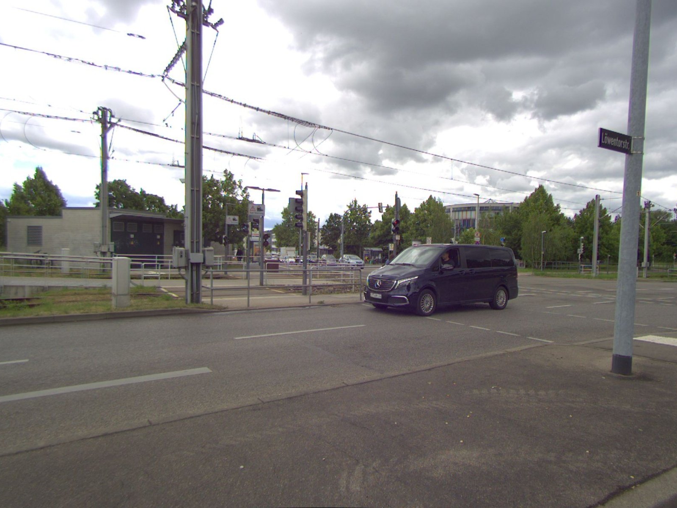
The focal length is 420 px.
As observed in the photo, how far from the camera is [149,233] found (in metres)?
30.0

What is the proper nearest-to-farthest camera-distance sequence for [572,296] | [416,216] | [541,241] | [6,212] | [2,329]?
[2,329]
[572,296]
[6,212]
[541,241]
[416,216]

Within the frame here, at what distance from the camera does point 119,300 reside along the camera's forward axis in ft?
32.7

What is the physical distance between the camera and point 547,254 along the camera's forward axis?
56046 mm

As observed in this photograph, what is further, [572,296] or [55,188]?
[55,188]

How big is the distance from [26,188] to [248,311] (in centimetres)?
4165

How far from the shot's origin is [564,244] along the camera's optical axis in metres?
66.8

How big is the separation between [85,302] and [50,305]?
1024 mm

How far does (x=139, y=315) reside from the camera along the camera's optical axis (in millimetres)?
9218

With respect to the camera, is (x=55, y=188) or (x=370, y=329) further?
(x=55, y=188)

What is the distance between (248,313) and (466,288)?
6055mm

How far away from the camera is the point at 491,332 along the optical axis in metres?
8.20

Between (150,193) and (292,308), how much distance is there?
176ft

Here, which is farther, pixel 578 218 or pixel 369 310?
pixel 578 218

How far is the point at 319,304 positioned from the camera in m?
11.6

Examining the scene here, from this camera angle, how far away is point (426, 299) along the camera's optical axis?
10976 millimetres

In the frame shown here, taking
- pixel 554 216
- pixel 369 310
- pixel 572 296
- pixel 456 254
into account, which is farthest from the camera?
pixel 554 216

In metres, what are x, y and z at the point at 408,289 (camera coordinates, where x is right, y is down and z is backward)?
(1.83, 0.89, -11.05)

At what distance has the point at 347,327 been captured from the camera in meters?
8.32

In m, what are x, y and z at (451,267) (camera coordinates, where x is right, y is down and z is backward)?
(3.05, 0.35, -11.39)

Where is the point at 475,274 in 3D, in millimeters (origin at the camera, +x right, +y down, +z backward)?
(3882, 559, -11939)

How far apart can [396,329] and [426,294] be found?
3.03m

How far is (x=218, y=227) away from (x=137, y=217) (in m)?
7.10
